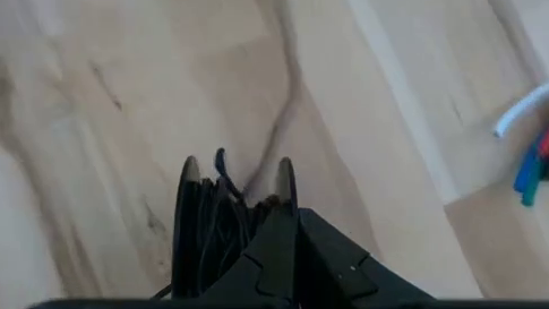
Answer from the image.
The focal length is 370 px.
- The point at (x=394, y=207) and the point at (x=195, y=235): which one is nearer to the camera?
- the point at (x=195, y=235)
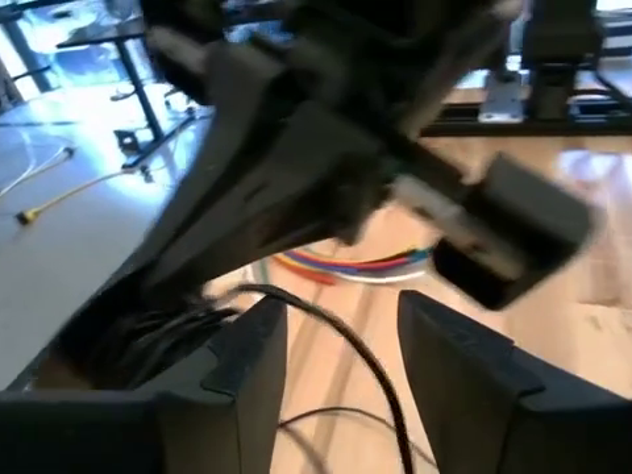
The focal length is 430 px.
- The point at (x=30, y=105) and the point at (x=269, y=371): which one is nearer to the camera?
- the point at (x=269, y=371)
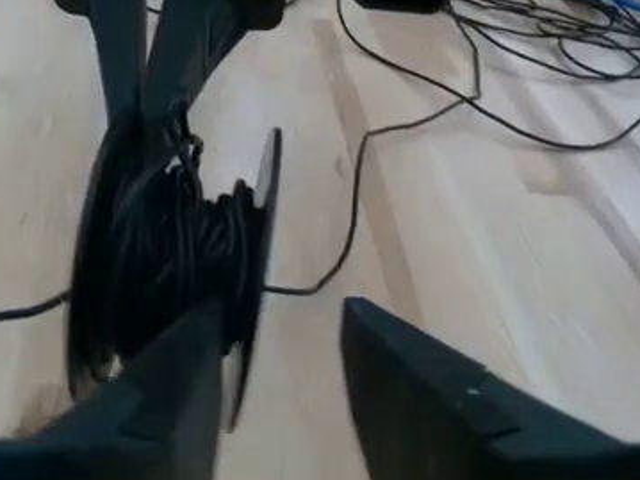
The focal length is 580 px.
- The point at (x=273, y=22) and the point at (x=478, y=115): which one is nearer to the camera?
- the point at (x=273, y=22)
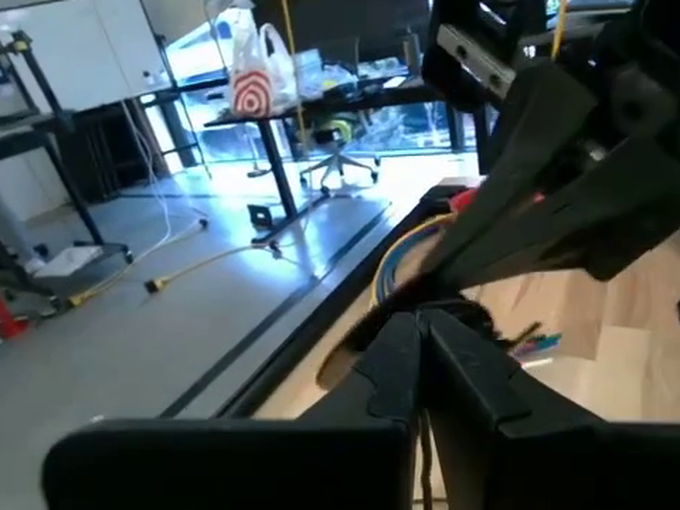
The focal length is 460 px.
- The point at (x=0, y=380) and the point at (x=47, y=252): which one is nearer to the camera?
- the point at (x=0, y=380)
